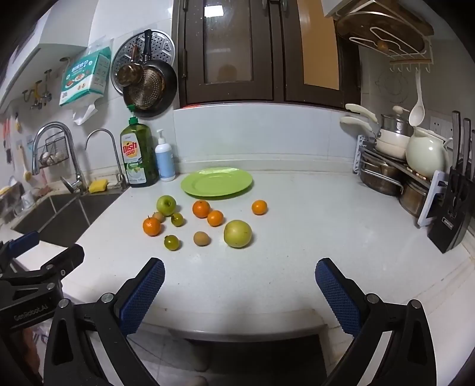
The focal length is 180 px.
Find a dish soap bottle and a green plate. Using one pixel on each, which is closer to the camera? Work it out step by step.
Dish soap bottle: pixel (136, 137), depth ≈ 49.6 cm
Green plate: pixel (213, 181), depth ≈ 58.4 cm
Comparison: 49.6 < 58.4
Closer to the camera: dish soap bottle
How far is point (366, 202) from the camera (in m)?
0.45
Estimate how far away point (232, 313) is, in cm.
21.1
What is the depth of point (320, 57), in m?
0.51
